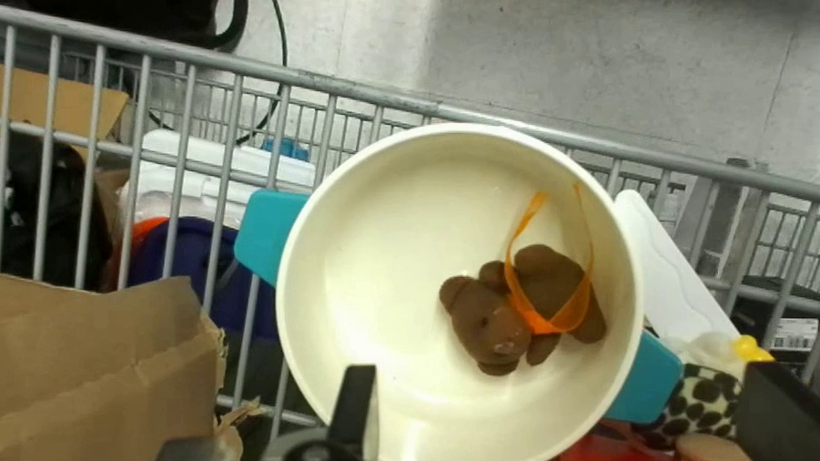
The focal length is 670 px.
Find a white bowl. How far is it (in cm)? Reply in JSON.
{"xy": [412, 211], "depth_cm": 26.1}
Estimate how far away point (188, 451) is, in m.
0.112
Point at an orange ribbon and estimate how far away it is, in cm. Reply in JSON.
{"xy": [566, 319], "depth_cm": 25.6}
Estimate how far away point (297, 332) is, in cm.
24.2
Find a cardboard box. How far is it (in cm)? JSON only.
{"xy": [36, 383], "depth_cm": 20.6}
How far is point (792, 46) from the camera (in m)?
0.915
